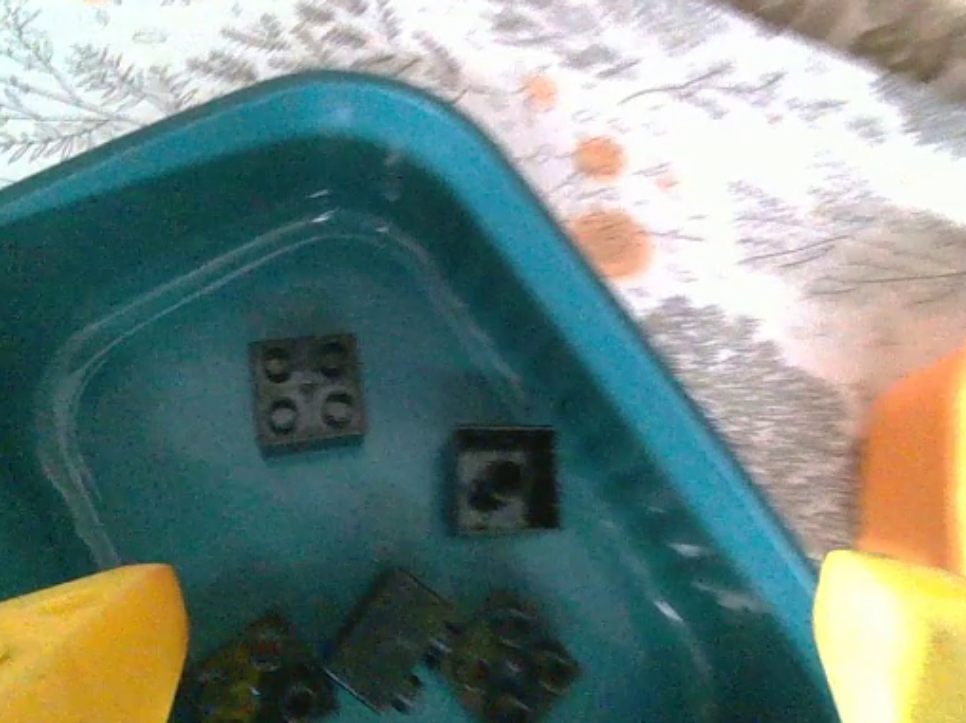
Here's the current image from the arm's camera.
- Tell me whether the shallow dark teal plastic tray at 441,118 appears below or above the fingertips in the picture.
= above
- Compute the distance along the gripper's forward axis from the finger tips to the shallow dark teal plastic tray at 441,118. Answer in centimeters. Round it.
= 15
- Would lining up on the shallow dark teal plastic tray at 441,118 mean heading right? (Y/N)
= N
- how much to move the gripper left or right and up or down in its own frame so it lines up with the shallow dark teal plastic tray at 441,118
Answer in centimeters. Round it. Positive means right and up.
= -1, 3
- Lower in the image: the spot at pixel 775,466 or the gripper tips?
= the gripper tips
